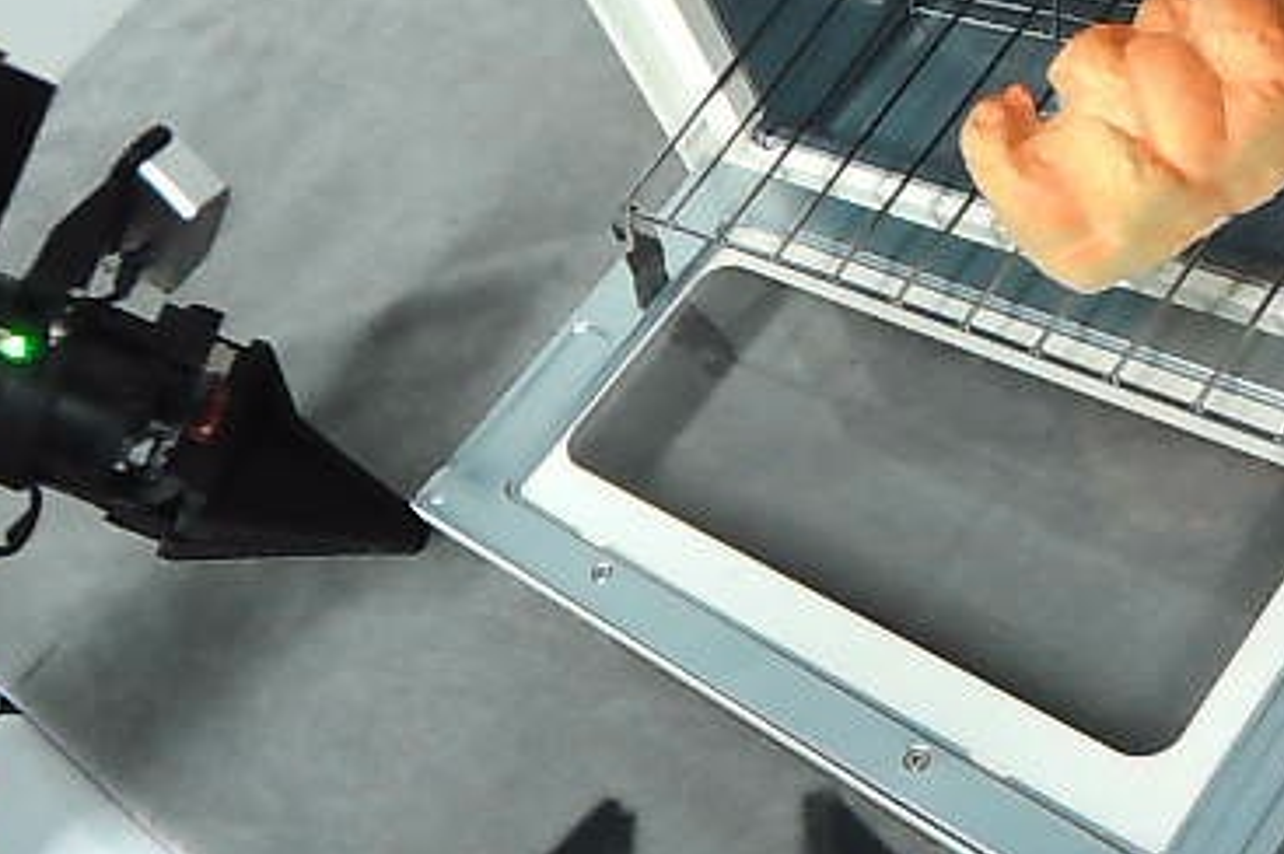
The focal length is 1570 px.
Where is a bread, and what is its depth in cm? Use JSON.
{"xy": [1254, 64], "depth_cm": 37.0}
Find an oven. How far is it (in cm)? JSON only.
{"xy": [1075, 572], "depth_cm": 45.7}
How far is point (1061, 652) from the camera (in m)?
0.45
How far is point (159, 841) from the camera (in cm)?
53.7
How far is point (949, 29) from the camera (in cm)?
54.4
